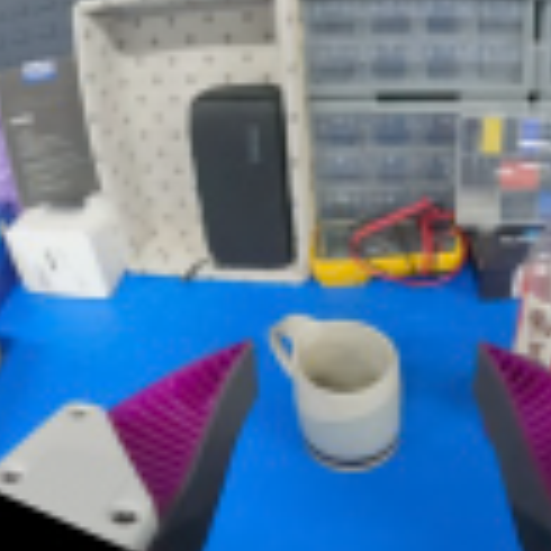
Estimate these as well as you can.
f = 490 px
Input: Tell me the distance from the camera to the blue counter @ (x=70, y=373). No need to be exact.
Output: The blue counter @ (x=70, y=373) sits about 50 centimetres away.
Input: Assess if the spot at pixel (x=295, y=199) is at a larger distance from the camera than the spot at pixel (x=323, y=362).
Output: Yes
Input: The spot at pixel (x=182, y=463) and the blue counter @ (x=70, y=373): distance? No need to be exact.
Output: About 45 centimetres apart.
